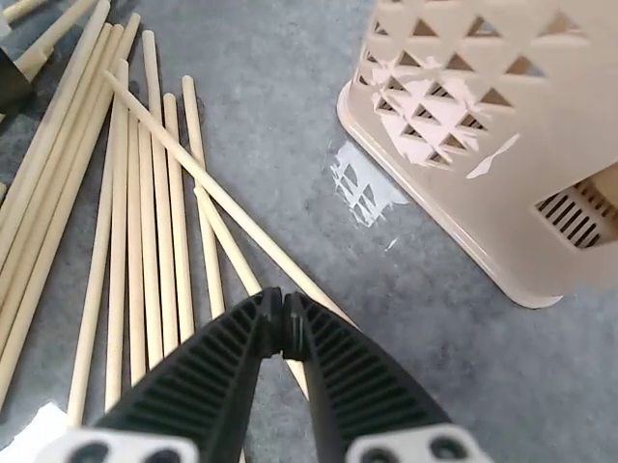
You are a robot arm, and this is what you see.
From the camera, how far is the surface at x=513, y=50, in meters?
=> Close to 0.116 m.
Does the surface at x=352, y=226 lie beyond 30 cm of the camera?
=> no
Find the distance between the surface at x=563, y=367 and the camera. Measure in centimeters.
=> Roughly 20.1 cm from the viewpoint.
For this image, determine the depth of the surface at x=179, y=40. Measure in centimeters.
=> It's about 22.0 cm away.
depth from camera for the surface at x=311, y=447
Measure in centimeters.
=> Estimated at 18.1 cm.
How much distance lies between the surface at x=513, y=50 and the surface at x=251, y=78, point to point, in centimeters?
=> ~13.7 cm
